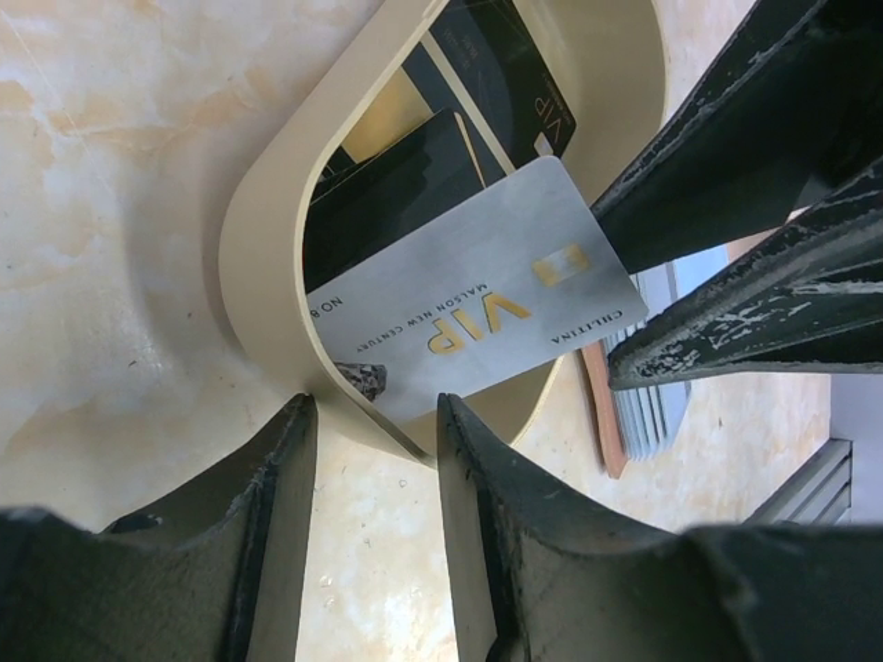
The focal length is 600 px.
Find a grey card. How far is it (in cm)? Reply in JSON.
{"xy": [501, 288], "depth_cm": 14.0}
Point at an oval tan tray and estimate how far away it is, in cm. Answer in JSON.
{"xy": [599, 37], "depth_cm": 23.1}
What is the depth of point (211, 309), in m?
0.155
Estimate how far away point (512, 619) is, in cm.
6.4
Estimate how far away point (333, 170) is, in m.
0.164
